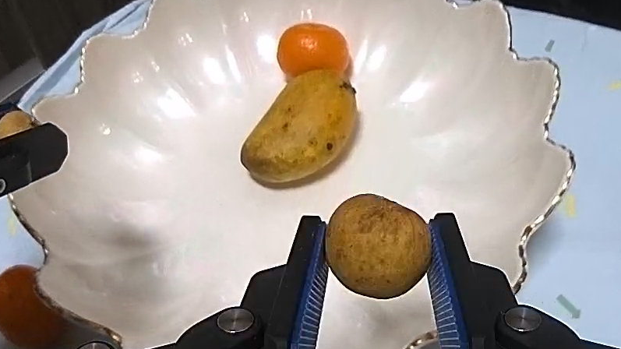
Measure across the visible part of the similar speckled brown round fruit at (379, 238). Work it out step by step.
True span ≈ 2.3 cm
Edge pixels: (365, 296), (389, 200)
Span in the image = √((389 - 365)² + (296 - 200)²) = 99 px
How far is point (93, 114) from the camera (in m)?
0.258
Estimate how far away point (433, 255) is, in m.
0.106
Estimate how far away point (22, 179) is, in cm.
12.9
